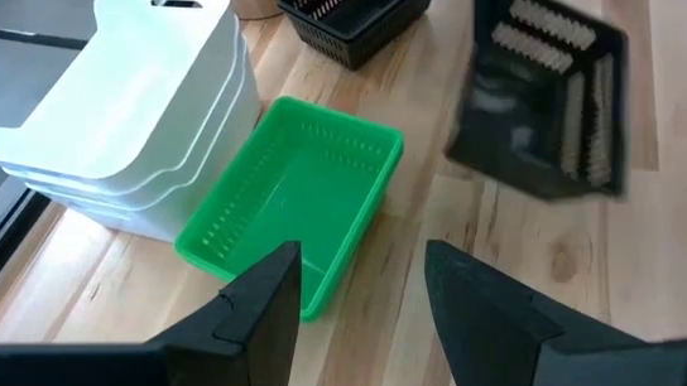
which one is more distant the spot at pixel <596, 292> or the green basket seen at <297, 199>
The green basket seen at <297, 199>.

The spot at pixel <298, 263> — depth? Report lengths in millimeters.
Roughly 94 mm.

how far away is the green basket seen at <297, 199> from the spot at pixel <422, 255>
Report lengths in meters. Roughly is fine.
Roughly 0.12 m.

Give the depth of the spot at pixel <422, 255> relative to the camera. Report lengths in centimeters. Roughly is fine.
Roughly 34 cm.

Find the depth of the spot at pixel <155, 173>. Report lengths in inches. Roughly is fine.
Roughly 11 in.

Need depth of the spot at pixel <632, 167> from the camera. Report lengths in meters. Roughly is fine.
Roughly 0.36 m.

